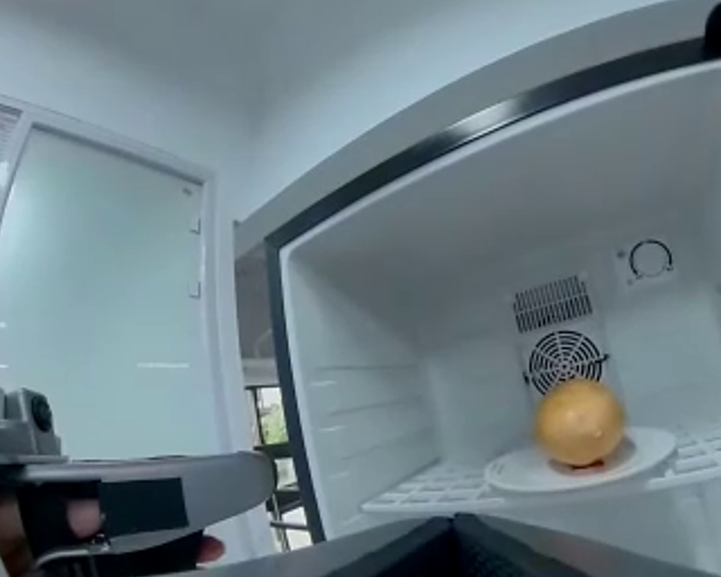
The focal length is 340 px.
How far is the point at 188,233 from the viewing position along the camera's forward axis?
2.277 meters

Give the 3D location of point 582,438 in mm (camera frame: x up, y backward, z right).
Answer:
(-100, -181, 147)

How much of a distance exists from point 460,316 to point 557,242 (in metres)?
0.152

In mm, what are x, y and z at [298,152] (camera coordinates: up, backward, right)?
(725, -1865, -345)

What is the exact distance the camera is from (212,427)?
196.0 centimetres

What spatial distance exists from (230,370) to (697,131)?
7.558ft

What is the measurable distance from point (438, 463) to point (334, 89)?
6.281 feet

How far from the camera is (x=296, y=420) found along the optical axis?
28.0 centimetres

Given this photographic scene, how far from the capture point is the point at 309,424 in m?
0.271

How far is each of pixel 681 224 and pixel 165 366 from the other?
2.255m

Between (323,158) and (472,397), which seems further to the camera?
(323,158)

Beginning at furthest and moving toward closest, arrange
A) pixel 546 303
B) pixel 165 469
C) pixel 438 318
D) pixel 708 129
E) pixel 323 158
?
pixel 323 158 → pixel 438 318 → pixel 546 303 → pixel 708 129 → pixel 165 469

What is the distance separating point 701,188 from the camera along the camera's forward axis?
20.1cm

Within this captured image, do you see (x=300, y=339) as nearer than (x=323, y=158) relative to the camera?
Yes

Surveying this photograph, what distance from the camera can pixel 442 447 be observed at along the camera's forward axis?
1.306ft

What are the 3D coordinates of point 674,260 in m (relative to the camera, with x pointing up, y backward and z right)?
(0.045, -0.265, 0.324)

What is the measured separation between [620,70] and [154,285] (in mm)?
2318

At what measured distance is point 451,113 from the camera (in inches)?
54.78

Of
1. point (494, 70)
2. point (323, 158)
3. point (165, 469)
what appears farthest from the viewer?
point (323, 158)

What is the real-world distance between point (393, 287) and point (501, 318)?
0.449ft

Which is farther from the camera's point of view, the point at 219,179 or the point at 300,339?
the point at 219,179

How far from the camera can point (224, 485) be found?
0.131m

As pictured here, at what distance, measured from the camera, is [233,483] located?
0.439 ft
